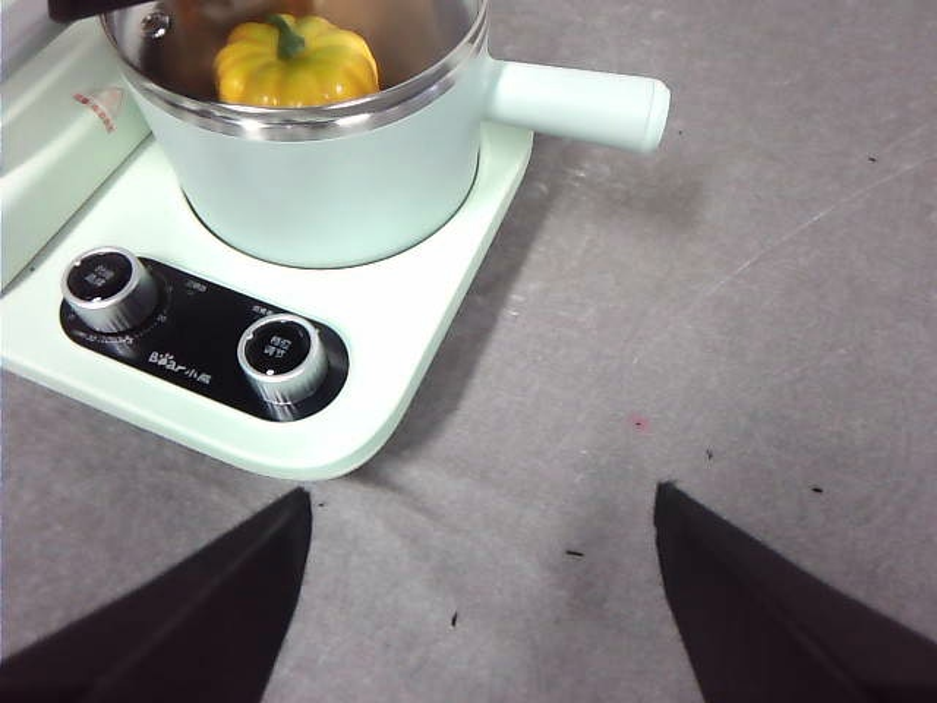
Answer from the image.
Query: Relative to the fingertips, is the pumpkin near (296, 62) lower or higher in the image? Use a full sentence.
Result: The pumpkin near (296, 62) is higher in the image.
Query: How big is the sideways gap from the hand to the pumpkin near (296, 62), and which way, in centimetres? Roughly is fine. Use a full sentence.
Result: Seen from the wrist camera, the pumpkin near (296, 62) is offset from the fingertips by 9 cm left.
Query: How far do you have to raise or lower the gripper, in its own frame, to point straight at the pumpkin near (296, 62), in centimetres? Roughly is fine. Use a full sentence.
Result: The up/down move of the end effector in its own frame that lines it up with the pumpkin near (296, 62) is 9 cm up.
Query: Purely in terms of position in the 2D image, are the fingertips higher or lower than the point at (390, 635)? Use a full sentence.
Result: In the 2D image, the fingertips appear higher than the point at (390, 635).
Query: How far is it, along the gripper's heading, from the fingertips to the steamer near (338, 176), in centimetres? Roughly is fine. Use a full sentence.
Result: Along where the gripper points, the separation between its tips and the steamer near (338, 176) is 17 cm.
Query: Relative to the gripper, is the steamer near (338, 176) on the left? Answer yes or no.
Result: yes
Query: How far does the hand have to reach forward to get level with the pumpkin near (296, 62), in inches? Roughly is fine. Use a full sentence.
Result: The approach depth from the fingertips to the pumpkin near (296, 62) is about 9 in.
